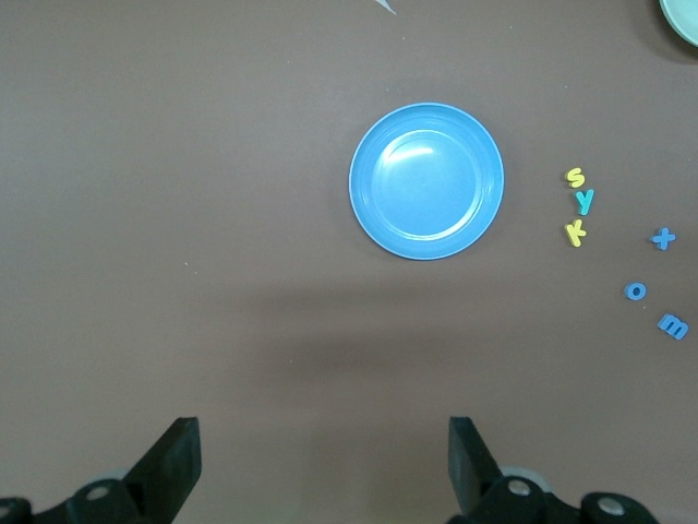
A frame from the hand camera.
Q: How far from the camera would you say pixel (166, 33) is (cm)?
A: 53.4 cm, roughly.
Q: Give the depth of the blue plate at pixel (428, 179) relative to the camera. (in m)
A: 0.557 m or so.
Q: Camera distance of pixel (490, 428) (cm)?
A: It's 62.1 cm away.
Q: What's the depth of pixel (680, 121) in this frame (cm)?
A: Close to 54.3 cm.
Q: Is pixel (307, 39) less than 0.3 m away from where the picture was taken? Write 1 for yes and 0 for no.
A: 0
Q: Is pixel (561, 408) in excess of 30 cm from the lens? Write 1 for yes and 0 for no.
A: 1
